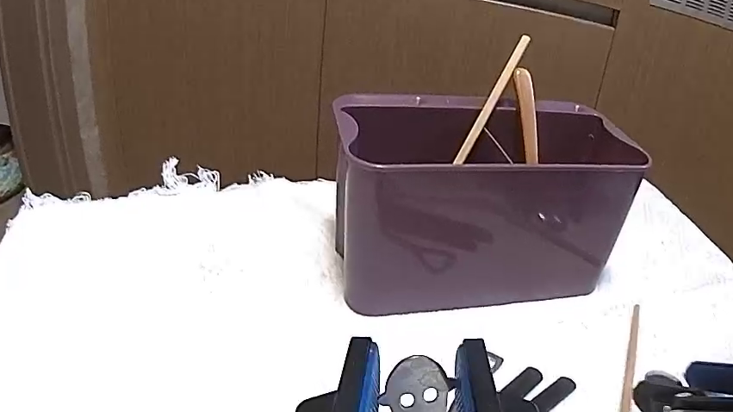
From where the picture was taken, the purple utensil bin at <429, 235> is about 290 millimetres away.
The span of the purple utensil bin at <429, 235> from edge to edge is 121 millimetres.
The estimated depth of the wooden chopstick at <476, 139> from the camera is 335 millimetres.
